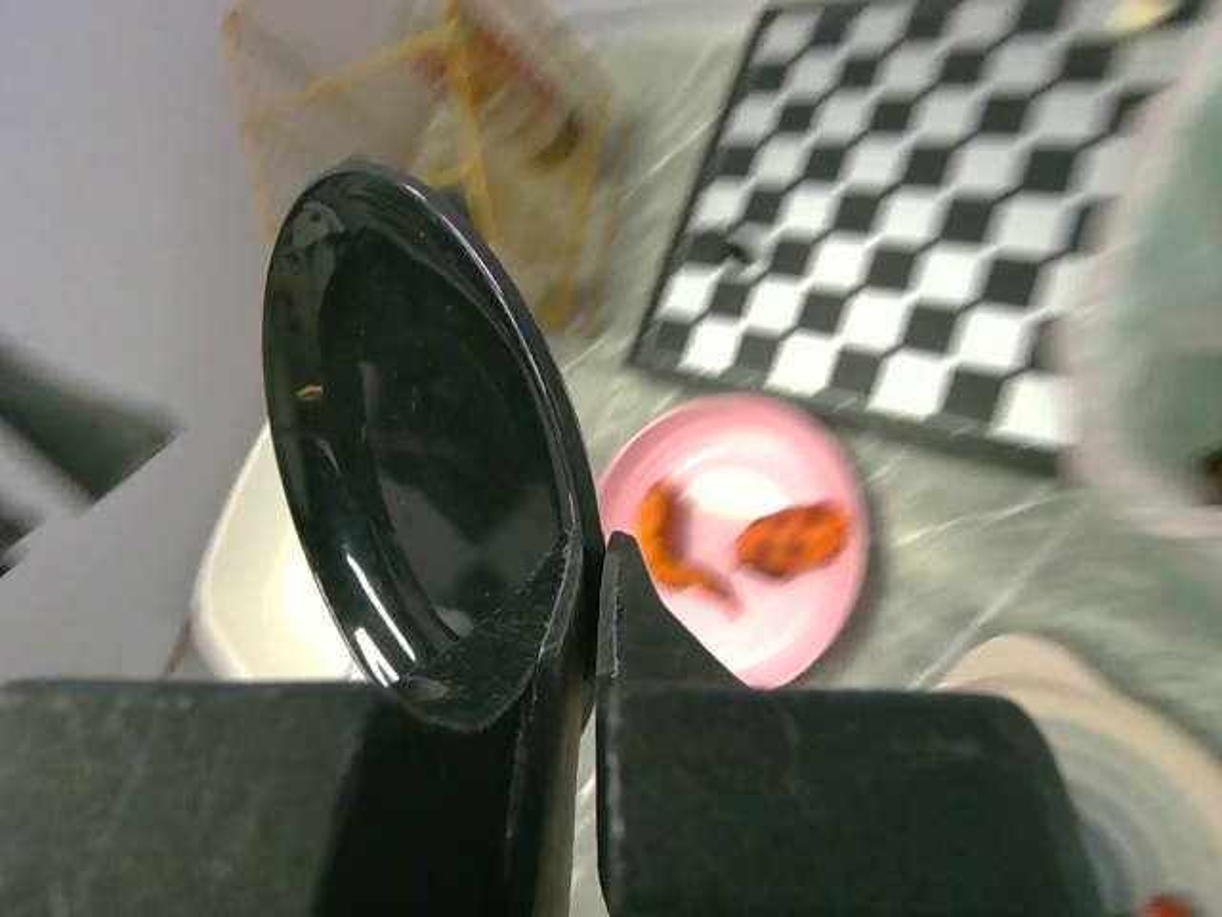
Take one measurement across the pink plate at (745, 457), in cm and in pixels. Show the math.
True span ≈ 18.6 cm
Edge pixels: (656, 420), (843, 622)
Apparent span = √((843 - 656)² + (622 - 420)²) = 275 px
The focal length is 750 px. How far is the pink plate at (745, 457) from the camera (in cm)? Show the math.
Distance = focal length · true span / apparent span = 750 · 18.6 / 275 = 50.7 cm
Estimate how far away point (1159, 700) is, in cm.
36.4
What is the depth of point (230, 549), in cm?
71.6
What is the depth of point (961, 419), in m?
0.43
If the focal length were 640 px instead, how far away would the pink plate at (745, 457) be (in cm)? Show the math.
Distance = focal length · true span / apparent span = 640 · 18.6 / 275 = 43.3 cm
